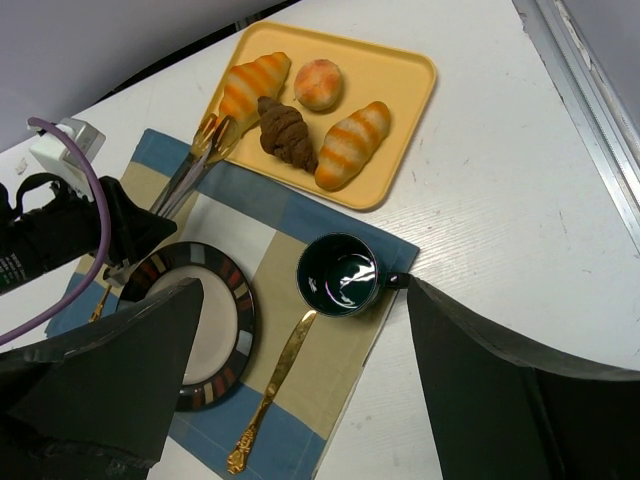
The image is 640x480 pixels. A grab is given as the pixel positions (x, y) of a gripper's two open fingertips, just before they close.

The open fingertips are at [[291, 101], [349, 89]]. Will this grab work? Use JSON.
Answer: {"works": true}

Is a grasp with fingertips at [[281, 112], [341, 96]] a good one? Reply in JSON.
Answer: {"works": false, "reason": "blocked"}

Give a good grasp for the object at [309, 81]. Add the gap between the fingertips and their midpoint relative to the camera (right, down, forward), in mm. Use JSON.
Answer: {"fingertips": [[290, 97], [351, 83]], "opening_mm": 87, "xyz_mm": [0, -213, 537]}

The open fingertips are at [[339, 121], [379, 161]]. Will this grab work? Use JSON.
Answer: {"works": true}

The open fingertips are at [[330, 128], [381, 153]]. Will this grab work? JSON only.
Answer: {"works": true}

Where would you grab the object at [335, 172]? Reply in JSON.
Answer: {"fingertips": [[343, 116], [391, 146]]}

